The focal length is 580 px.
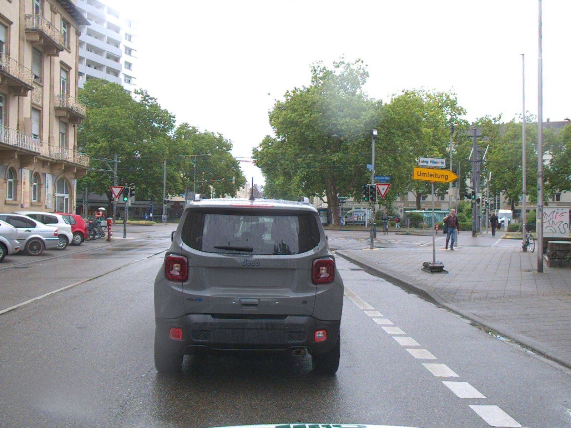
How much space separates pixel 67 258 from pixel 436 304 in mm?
14834

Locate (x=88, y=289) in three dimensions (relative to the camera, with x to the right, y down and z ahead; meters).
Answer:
(-4.13, 1.50, 12.11)

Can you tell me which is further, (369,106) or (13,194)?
(369,106)

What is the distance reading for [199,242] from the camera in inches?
198

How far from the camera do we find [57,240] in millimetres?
21758

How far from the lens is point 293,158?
233 feet

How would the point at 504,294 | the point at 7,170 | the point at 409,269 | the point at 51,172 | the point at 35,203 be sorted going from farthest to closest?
the point at 51,172
the point at 35,203
the point at 7,170
the point at 409,269
the point at 504,294

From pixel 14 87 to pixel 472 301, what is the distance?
2998 cm

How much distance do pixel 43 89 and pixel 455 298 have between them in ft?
112

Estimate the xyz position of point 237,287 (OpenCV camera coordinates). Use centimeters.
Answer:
(-41, 59, 487)

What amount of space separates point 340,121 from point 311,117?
13.8 ft

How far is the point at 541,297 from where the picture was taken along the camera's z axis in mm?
10537

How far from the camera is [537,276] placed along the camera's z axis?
1362 cm

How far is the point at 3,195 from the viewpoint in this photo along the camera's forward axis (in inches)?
1258

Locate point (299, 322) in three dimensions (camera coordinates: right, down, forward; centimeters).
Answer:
(12, 89, 495)

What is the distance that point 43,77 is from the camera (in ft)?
123

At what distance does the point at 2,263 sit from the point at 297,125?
185 feet

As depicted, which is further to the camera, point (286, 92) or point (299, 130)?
point (286, 92)

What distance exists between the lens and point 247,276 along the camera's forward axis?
16.3 feet

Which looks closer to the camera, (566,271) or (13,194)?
(566,271)

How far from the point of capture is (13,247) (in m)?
18.4

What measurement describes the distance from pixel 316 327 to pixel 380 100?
6704 centimetres

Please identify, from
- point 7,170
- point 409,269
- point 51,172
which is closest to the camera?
point 409,269
